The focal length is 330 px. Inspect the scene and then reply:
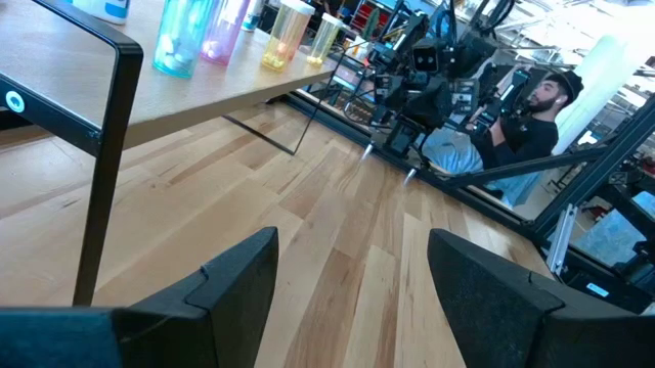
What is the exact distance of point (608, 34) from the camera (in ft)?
9.701

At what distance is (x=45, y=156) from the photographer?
0.965ft

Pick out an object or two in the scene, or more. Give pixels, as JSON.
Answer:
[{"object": "person", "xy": [537, 107]}]

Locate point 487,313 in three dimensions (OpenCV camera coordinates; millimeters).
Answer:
(36, 29, 75)

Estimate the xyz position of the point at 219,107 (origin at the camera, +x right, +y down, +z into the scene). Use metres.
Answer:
(-0.064, -0.046, 0.193)

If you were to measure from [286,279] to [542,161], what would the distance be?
24.06 inches

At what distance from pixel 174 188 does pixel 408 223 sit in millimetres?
346

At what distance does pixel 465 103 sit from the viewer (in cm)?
61.1

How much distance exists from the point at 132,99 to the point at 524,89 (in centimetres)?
62.9

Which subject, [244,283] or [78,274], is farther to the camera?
[78,274]

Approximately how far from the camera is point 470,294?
8.2cm

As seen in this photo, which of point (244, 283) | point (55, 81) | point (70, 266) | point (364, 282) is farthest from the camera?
point (364, 282)

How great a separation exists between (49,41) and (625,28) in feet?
13.513

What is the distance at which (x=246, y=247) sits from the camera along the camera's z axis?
8.7 centimetres

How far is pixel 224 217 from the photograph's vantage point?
0.340 metres

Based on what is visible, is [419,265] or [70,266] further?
[419,265]

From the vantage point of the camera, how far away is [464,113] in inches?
24.15

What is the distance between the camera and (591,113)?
3146mm
